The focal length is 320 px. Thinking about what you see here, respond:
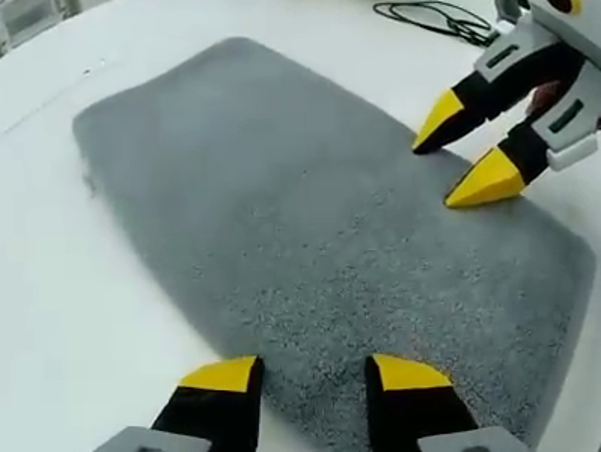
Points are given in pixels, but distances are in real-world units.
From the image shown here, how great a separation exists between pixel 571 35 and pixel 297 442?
0.24m

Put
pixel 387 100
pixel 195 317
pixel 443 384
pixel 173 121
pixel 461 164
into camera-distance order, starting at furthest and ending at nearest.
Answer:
1. pixel 387 100
2. pixel 173 121
3. pixel 461 164
4. pixel 195 317
5. pixel 443 384

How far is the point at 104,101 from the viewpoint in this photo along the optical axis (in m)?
0.25

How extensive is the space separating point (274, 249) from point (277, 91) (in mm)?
155

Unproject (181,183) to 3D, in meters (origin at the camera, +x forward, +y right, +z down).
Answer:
(0.184, -0.073, -0.025)

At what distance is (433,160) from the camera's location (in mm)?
196

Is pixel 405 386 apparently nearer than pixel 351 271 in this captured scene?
Yes

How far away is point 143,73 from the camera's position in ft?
0.96

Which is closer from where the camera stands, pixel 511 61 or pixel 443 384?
pixel 443 384

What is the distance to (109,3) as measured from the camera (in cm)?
61.7

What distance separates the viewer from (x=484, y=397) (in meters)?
0.10

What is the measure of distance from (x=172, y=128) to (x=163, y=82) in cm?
8.7

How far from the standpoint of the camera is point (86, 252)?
0.517ft

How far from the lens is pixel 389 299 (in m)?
0.13

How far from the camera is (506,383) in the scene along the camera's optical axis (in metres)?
0.10

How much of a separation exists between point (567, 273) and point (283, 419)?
0.17 m

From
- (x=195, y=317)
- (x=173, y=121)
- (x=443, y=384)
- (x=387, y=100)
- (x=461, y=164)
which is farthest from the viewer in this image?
(x=387, y=100)

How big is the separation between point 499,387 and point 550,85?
191 mm

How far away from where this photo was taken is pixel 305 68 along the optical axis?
0.28 metres

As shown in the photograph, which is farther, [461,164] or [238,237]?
[461,164]

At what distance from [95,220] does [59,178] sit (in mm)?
72

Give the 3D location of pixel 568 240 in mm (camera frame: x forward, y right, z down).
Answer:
(158, 179, 12)

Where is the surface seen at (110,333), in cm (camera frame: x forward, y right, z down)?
(13.1, -9.5, 5.3)
